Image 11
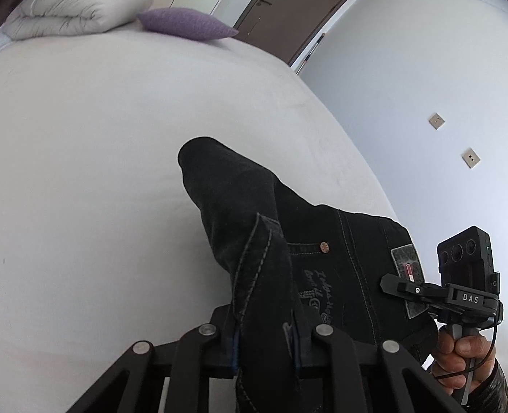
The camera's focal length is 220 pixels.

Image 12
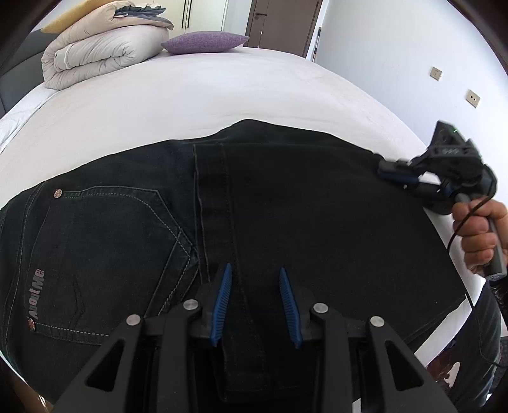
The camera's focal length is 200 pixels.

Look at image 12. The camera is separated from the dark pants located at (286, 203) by 156 mm.
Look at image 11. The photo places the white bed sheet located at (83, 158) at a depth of 196 mm.
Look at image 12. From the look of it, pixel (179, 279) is 112 mm from the camera.
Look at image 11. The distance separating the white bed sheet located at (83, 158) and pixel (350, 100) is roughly 2077 mm.
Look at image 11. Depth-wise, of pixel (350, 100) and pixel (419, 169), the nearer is pixel (419, 169).
